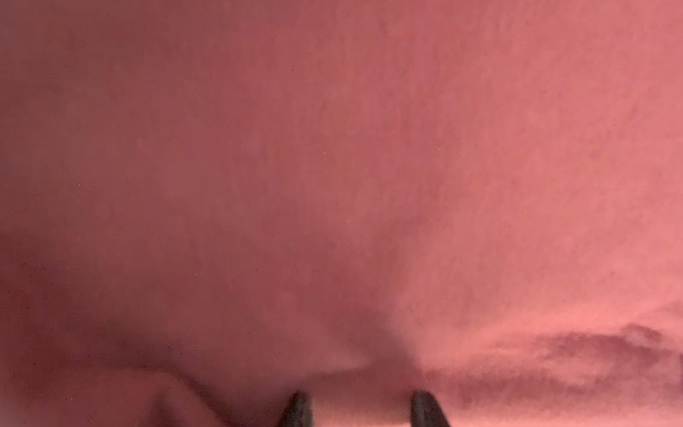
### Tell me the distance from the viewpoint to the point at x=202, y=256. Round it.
8 cm.

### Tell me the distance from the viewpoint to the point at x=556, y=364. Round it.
10 cm.

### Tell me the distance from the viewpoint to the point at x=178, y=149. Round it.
7 cm.

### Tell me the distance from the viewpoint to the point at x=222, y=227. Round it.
8 cm.

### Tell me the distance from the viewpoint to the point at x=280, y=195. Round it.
8 cm.

